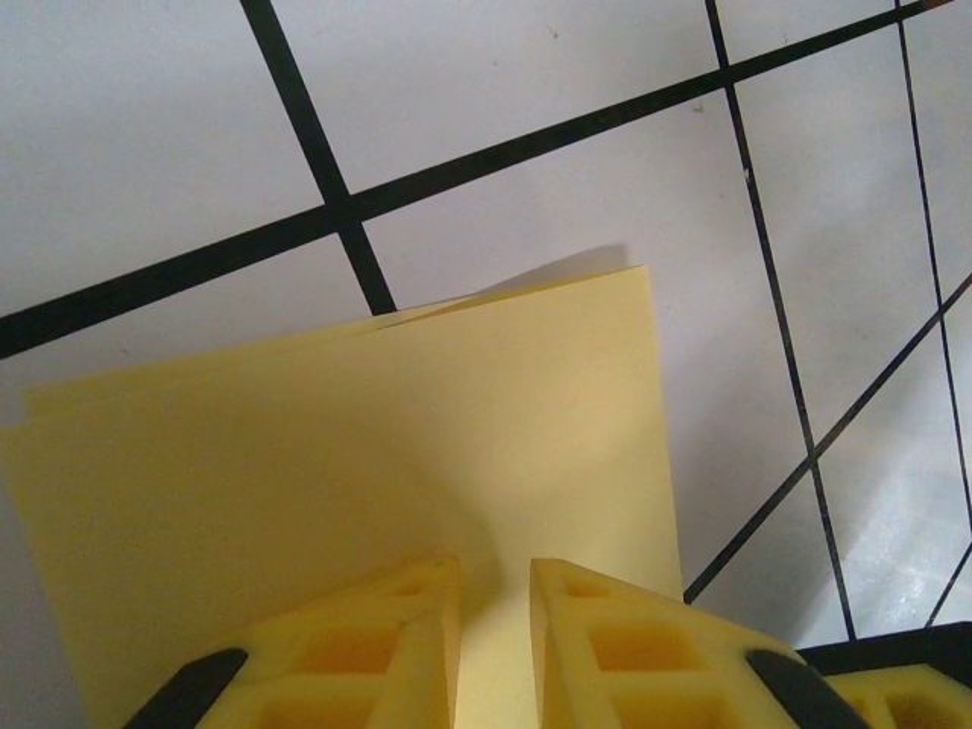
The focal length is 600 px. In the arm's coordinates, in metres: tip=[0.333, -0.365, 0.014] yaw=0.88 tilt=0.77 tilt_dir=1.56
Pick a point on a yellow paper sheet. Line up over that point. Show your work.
Yellow paper sheet: at (491, 433)
Where the gripper would land: (474, 578)
Offset right in the picture ≈ 0.003 m
Offset up in the picture ≈ 0.023 m
Picture right, in the arm's axes = (cos(yaw), sin(yaw)) = (cos(0.88), sin(0.88)) = (0.637, 0.771)
Picture up, in the arm's axes = (-sin(yaw), cos(yaw)) = (-0.771, 0.637)
Move = offset right · picture right + offset up · picture up = 0.003 · (0.637, 0.771) + 0.023 · (-0.771, 0.637) = (-0.016, 0.017) m
New position = tip + move = (0.333, -0.365) + (-0.016, 0.017) = (0.317, -0.348) m
Length of the move = √((-0.016)² + 0.017²) = 0.023 m
Lined up to begin with (within 0.02 m)? 0.023 ≥ 0.02, so no
